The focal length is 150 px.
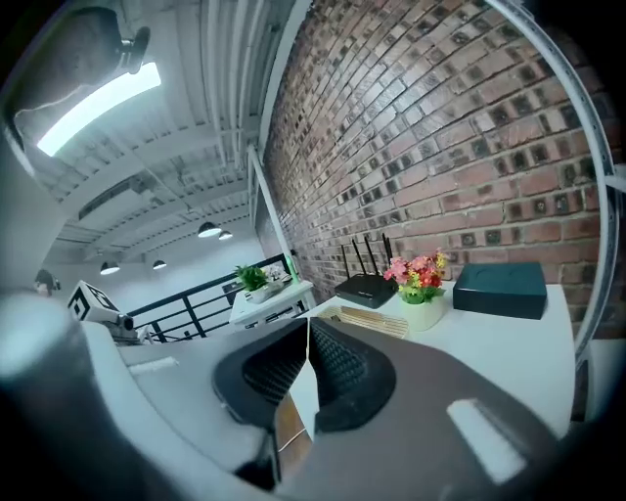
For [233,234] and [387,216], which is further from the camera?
[233,234]

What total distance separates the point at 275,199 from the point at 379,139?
1.644m

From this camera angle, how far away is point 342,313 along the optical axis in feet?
1.072

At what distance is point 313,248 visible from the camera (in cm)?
137.2

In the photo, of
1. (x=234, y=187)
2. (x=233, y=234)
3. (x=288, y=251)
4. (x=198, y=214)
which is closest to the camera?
(x=288, y=251)

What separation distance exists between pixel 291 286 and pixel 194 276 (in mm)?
4885

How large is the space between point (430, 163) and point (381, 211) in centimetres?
27.7

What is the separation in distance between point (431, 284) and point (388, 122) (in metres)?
0.545

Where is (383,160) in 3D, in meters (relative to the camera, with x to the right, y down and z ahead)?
(0.275, -0.340, 0.492)

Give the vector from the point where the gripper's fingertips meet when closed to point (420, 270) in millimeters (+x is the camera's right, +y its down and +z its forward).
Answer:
(242, -4, 174)

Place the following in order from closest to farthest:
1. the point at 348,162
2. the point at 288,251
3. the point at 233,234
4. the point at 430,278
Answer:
the point at 430,278 < the point at 348,162 < the point at 288,251 < the point at 233,234

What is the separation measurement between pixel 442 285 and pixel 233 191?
3759mm

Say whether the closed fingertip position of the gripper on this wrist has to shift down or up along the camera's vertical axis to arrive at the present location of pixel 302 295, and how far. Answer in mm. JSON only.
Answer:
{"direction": "down", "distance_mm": 262}

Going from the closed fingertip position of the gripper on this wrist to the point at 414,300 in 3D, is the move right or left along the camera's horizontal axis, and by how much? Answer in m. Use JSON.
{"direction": "right", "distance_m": 0.250}

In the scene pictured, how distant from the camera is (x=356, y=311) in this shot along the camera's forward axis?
29.1 cm

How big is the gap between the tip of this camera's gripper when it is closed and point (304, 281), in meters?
1.025

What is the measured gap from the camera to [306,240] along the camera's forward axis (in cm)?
145.0

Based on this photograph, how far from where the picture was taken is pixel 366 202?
25.66 inches

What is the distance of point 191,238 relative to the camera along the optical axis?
13.478 ft

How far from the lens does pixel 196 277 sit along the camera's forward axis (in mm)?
4116

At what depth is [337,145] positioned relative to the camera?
2.152 feet

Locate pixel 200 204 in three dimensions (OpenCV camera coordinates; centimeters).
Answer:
(-251.5, -98.8, 274.4)

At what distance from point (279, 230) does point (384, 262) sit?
126.7 centimetres

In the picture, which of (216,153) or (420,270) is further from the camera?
(216,153)

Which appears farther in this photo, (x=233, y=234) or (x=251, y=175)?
(x=233, y=234)

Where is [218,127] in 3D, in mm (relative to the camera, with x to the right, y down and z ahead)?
(-1005, -1287, 1147)

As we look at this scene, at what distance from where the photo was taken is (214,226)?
8.523 feet
